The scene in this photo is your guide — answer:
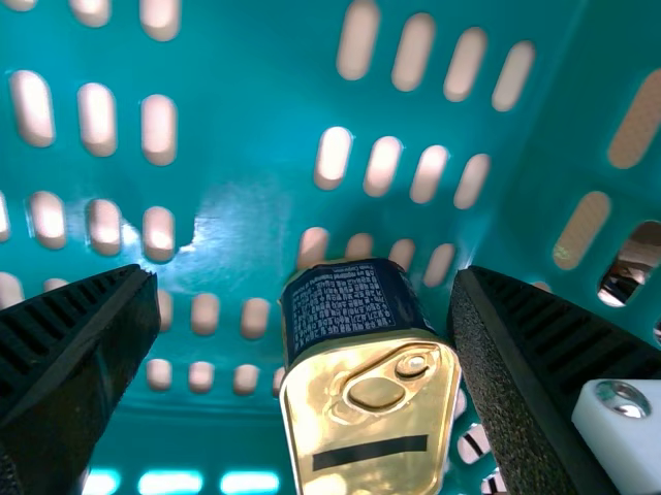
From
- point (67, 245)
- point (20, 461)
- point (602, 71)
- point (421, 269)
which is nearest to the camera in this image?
point (20, 461)

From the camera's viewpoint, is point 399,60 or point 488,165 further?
point 488,165

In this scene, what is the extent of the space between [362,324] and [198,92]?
8.8 cm

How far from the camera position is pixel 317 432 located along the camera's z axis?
0.14 m

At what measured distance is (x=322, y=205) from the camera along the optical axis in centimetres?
14.7

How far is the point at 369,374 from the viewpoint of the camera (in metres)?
0.12

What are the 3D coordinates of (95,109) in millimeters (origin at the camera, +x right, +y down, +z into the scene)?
(-72, -40, 122)

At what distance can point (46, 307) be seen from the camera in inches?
3.56

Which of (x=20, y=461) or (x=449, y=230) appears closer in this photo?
(x=20, y=461)

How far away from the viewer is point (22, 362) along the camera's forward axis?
7.5cm

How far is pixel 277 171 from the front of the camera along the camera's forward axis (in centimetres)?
13.9

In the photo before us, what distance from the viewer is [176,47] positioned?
0.383 feet

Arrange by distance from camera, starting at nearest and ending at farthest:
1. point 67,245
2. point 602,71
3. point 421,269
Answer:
1. point 602,71
2. point 67,245
3. point 421,269

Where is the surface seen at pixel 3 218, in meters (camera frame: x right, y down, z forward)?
(-0.111, -0.008, 0.135)

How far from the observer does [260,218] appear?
0.480 feet

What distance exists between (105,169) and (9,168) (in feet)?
0.10

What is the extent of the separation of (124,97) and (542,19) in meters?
0.13

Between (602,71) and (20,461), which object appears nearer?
(20,461)

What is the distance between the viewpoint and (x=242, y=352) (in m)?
0.18

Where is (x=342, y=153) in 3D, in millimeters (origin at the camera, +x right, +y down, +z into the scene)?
(4, -30, 138)

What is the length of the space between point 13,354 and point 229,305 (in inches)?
3.53

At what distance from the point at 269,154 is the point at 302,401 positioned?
8.1 centimetres

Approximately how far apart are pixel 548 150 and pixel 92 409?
0.15m
